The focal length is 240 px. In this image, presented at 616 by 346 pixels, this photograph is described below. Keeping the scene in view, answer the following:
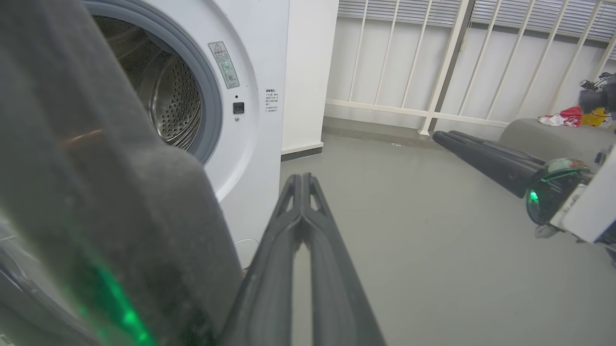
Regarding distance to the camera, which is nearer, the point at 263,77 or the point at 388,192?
the point at 263,77

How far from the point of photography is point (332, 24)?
1173 millimetres

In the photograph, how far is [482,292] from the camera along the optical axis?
692 millimetres

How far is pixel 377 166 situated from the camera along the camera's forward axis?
54.16 inches

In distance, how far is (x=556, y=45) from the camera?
4.009 ft

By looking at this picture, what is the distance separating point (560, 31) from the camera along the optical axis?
1.183 m

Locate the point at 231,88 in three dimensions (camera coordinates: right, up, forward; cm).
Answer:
(-14.3, 15.0, 45.4)

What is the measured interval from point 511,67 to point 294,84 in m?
1.284

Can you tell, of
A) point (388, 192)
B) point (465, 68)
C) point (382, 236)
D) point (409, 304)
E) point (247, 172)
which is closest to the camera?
point (247, 172)

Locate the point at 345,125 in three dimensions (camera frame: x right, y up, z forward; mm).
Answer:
(308, 316, 1846)

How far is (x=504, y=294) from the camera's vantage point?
2.256ft

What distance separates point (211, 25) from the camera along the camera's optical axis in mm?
388

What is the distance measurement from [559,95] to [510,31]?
0.490 metres

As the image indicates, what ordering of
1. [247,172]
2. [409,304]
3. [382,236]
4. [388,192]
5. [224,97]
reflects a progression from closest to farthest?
[224,97] < [247,172] < [409,304] < [382,236] < [388,192]

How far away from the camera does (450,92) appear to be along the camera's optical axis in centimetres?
148.6

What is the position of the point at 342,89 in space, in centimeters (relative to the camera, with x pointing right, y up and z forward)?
(24.9, 53.1, 162.7)

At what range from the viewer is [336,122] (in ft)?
6.142

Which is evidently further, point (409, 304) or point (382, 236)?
point (382, 236)

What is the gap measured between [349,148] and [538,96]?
1176 millimetres

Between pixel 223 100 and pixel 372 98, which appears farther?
pixel 372 98

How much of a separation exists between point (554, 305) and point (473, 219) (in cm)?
39.3

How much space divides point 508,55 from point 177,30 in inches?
67.72

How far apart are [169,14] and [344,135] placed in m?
1.509
